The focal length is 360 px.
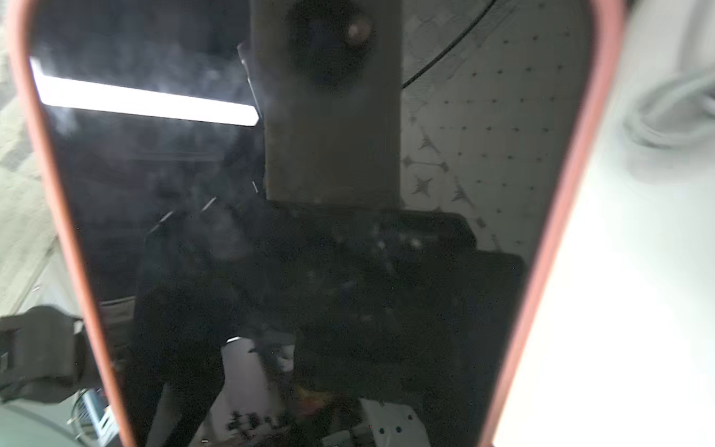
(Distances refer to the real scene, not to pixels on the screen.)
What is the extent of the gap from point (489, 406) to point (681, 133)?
0.301 m

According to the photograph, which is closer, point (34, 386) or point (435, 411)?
point (435, 411)

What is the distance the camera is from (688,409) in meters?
0.261

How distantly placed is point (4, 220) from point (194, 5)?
2.367 ft

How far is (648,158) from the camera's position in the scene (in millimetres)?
305

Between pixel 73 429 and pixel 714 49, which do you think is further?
pixel 73 429

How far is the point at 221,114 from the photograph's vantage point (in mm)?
50

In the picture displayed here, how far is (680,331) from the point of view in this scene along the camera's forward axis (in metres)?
0.272

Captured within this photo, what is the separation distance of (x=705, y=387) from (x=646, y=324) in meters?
0.040

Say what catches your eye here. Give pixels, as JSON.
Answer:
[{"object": "phone", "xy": [313, 161]}]

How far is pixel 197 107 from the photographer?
4.9 cm

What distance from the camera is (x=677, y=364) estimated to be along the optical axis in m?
0.268

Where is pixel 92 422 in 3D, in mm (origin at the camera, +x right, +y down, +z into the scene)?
(-356, 250, 423)

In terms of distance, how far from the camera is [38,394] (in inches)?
12.41

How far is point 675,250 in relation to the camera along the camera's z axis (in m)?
0.285

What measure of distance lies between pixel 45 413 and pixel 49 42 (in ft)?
2.192

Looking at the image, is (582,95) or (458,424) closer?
(582,95)

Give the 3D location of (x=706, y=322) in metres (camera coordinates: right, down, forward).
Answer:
(0.214, 0.058, 0.270)
